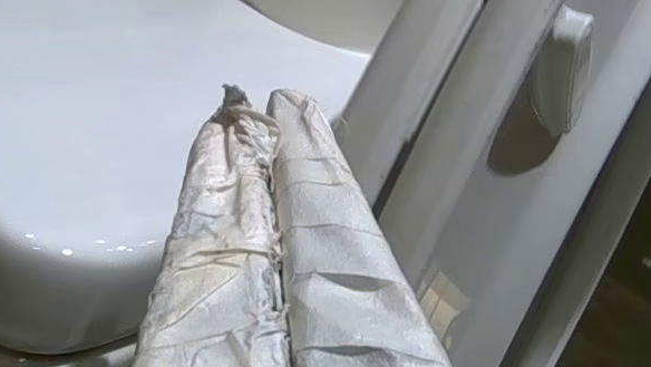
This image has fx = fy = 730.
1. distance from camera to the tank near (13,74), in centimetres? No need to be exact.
18 cm
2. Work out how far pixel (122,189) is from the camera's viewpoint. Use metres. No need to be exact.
0.16 m
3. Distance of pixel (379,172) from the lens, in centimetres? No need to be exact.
16 cm
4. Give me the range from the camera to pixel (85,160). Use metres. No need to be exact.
0.16 m
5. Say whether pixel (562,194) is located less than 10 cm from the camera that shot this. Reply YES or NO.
NO
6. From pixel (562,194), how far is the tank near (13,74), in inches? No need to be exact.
6 in
